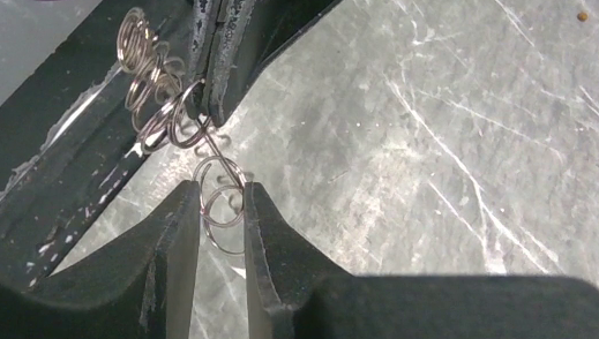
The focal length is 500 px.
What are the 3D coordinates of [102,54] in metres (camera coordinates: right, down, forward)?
(-0.164, -0.095, 0.393)

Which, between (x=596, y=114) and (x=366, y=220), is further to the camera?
(x=596, y=114)

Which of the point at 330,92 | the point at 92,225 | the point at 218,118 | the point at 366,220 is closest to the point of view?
the point at 218,118

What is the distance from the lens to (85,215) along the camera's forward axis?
362mm

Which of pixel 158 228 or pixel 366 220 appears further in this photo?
pixel 366 220

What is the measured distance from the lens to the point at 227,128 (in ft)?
1.301

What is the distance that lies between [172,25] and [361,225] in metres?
0.225

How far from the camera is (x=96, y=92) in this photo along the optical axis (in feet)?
1.261

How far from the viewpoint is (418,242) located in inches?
15.44

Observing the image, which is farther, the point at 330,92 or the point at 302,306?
the point at 330,92

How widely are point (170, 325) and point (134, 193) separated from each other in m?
0.297

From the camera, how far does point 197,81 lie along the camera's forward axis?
0.456 ft

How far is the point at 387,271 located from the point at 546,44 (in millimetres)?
248

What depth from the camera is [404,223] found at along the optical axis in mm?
395

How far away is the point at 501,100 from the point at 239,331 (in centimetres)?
28.1

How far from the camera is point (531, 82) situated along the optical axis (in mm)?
443

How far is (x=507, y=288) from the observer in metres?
0.036

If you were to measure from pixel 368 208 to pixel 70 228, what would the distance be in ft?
0.736

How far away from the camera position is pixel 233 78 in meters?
0.142

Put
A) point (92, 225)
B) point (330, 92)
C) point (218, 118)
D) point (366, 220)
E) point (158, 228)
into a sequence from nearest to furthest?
point (158, 228) < point (218, 118) < point (92, 225) < point (366, 220) < point (330, 92)

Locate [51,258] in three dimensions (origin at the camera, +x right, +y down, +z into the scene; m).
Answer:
(-0.181, 0.066, 0.350)

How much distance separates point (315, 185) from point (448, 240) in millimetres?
107

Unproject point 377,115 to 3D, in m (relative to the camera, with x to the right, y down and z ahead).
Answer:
(0.062, -0.044, 0.416)
